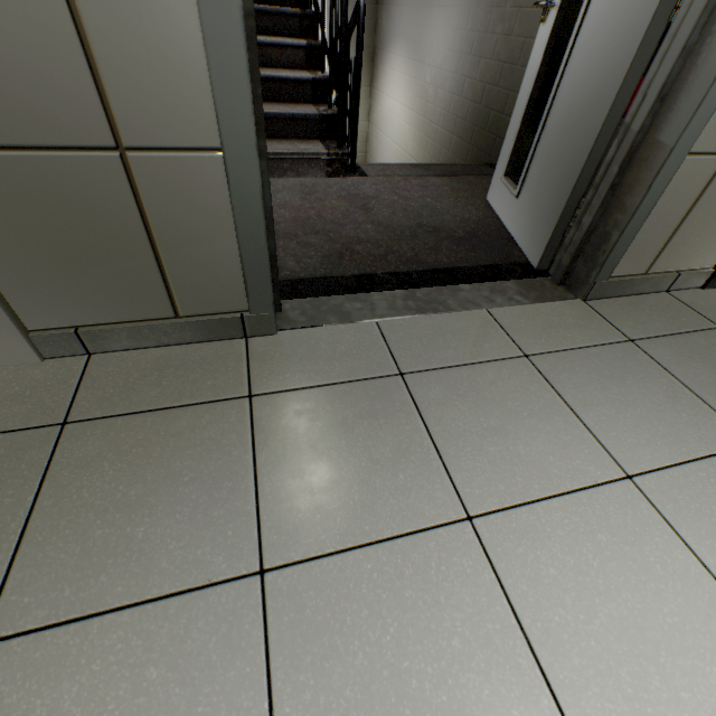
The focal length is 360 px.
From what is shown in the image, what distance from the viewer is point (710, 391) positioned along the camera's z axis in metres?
1.28

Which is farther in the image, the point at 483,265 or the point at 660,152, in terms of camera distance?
the point at 483,265

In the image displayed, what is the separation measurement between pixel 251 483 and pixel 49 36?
103 centimetres

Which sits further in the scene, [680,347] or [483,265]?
[483,265]

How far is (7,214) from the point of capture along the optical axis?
0.88 metres

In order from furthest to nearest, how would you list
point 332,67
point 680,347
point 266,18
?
point 266,18 > point 332,67 > point 680,347

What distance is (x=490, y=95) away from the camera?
10.7ft

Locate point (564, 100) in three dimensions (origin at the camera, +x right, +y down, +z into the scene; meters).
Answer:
(0.95, -1.19, 1.65)

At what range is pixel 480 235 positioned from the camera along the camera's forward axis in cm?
209

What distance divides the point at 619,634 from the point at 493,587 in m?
0.25

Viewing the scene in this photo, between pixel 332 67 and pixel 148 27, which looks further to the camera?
pixel 332 67

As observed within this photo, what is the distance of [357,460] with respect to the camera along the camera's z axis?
980 millimetres

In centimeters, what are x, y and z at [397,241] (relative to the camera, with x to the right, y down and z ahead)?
(22, -64, 196)

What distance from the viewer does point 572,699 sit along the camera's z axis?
2.16 feet

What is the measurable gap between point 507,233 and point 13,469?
2.38 meters

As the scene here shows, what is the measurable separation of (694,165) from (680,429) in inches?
38.2

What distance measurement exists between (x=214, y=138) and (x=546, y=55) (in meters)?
1.91

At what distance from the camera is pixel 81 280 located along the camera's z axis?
40.8 inches

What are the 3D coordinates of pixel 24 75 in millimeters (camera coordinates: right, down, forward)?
(-682, -577, 731)

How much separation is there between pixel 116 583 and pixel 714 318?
2.39 metres

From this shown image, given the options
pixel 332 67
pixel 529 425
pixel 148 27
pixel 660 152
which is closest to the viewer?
pixel 148 27

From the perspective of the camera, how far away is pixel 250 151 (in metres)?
0.91

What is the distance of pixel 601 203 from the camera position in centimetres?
147
